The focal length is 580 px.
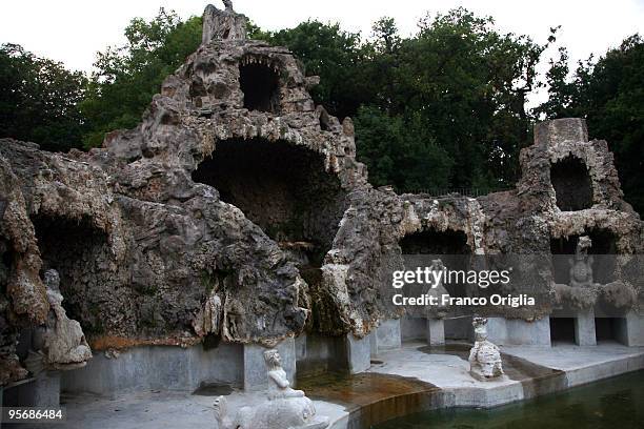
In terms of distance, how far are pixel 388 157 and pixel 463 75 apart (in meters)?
7.38

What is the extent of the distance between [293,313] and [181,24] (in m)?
26.3

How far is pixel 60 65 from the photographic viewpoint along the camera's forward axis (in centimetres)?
3262

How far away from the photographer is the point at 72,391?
11203mm

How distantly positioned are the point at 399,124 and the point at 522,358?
14.4 meters

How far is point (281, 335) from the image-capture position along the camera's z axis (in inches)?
456

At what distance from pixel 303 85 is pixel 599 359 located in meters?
11.5

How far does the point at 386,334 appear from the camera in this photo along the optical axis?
15992 mm

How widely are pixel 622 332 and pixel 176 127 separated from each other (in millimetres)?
13837

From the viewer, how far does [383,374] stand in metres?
13.0

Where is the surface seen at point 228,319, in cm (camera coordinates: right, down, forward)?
(-185, 208, 1149)

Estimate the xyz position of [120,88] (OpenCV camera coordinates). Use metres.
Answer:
(-10.22, -6.38, 29.30)

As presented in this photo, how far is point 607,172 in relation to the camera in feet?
57.6

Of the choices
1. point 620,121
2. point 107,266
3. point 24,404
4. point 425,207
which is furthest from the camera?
point 620,121

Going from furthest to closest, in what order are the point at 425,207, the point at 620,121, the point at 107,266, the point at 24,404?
the point at 620,121 > the point at 425,207 > the point at 107,266 > the point at 24,404

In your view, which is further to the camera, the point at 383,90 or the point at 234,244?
the point at 383,90

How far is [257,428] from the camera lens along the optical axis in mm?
7633

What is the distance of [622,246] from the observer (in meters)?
17.0

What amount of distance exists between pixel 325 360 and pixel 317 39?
20.9 m

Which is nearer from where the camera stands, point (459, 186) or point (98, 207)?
point (98, 207)

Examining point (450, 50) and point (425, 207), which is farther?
point (450, 50)

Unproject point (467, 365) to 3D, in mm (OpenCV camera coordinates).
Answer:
(3497, 3623, 13859)

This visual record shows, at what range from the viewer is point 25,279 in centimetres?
754
